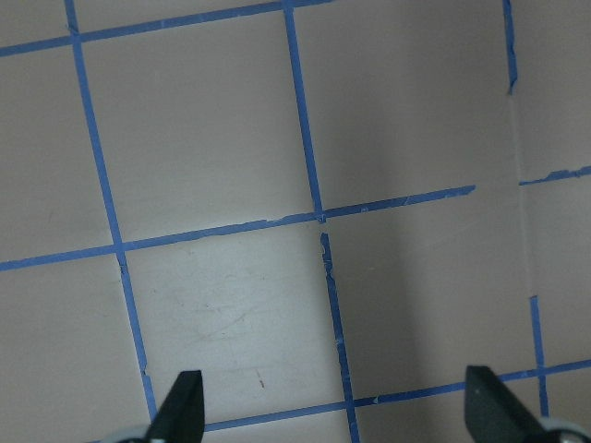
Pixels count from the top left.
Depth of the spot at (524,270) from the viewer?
20.3 inches
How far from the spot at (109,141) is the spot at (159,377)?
11.3 inches
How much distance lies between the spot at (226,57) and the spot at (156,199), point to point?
7.1 inches
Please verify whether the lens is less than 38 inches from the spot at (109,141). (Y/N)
Y
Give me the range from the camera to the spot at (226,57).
18.9 inches
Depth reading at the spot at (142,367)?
20.5 inches
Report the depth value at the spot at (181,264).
19.9 inches
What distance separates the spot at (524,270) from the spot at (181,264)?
16.2 inches
